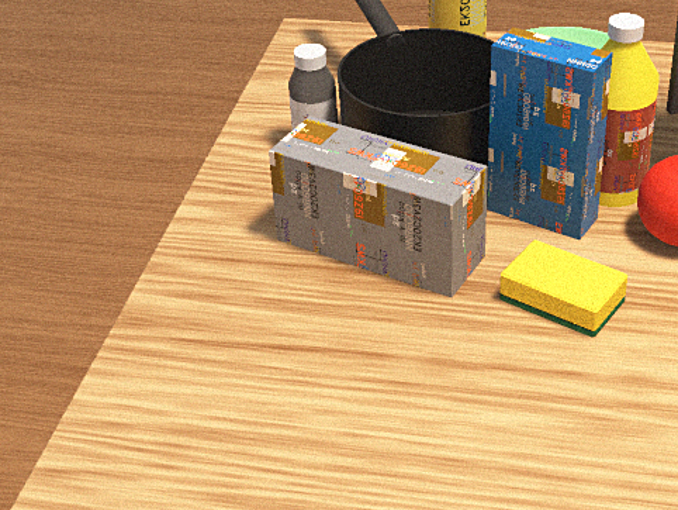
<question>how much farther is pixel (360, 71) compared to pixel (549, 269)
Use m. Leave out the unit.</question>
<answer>0.198</answer>
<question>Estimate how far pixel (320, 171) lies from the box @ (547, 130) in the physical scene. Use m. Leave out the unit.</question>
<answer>0.196</answer>
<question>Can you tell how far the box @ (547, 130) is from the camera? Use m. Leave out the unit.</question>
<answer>1.025</answer>
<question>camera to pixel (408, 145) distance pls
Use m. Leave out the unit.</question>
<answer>1.031</answer>
